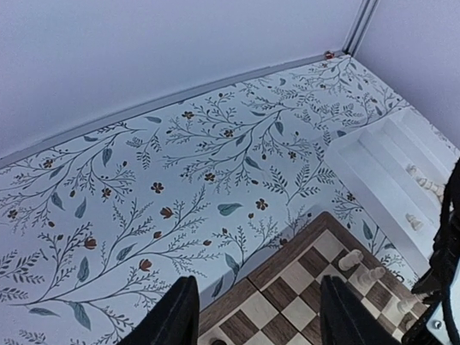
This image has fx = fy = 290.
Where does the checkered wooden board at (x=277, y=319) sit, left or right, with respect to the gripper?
Right.
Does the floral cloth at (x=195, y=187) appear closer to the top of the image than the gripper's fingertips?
Yes.
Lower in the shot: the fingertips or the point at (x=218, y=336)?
The point at (x=218, y=336).
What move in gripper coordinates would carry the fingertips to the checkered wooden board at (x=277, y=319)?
1.8 cm right, 19.6 cm down, 10.0 cm forward.
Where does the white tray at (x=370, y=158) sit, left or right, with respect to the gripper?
Right.
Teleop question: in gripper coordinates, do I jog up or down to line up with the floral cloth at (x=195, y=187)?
Down.
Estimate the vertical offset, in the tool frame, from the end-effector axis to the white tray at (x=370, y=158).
15.0 cm down.
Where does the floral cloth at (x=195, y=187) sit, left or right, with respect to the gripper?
Left.
